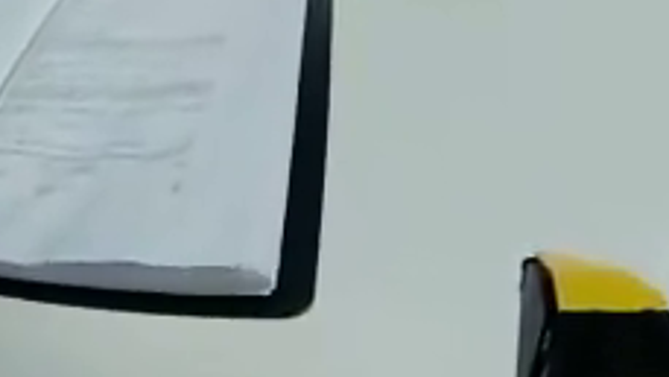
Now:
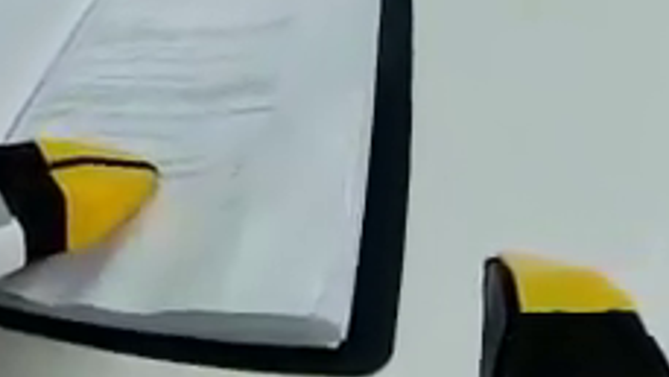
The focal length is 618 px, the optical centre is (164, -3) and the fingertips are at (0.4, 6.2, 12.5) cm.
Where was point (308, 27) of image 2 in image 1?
[240, 42]
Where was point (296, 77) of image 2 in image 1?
[230, 82]
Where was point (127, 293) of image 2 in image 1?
[79, 254]
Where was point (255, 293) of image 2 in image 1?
[193, 251]
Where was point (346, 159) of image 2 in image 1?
[271, 147]
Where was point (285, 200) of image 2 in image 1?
[219, 179]
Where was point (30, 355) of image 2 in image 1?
out of view
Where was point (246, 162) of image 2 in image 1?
[186, 148]
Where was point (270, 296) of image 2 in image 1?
[207, 255]
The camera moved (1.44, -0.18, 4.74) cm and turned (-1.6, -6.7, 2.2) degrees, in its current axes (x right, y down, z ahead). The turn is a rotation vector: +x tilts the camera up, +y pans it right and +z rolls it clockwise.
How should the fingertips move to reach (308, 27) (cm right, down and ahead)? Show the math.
Same point in image 1: (240, 42)
Lens distortion: small
Corrected for the turn = (240, 42) rotated by (1.6, 6.7, -2.2) degrees = (316, 21)
Shift in x = 316 − 308 = 8 px, too small to triangulate
Estimated depth ≈ 30.1 cm
Right of the camera = (x − centre x) × depth ÷ focal length = (308 − 164) × 30.1 ÷ 618 = 7.0 cm
Down from the camera = (y − centre y) × depth ÷ focal length = (27 − (-3)) × 30.1 ÷ 618 = 1.5 cm
Offset = (right, down, depth) − fingertips = (7.0, 1.5, 30.1) − (0.4, 6.2, 12.5) = (6.6, -4.7, 17.6) cm
If I closed now, would that point be between the fingertips? no
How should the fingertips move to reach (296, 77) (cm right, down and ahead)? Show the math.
Same point in image 1: (230, 82)
Lens distortion: small
Corrected for the turn = (230, 82) rotated by (1.6, 6.7, -2.2) degrees = (307, 62)
Shift in y = 62 − 77 = -15 px
Pixels from centre = 62 − (-3) = 65 px
Depth = (focal length × move down − pixels from centre × move ahead) ÷ shift = (618 × (-0.18) − 65 × 4.74) ÷ (-15) = (-111.24 − 308.1) ÷ (-15) = -419.34 ÷ (-15) = 28.0 cm
Right of the camera ≈ 6.1 cm
Down from the camera ≈ 3.7 cm
Offset = (right, down, depth) − fingertips = (6.1, 3.7, 28.0) − (0.4, 6.2, 12.5) = (5.7, -2.5, 15.5) cm
If I closed now, would that point be between the fingertips? no
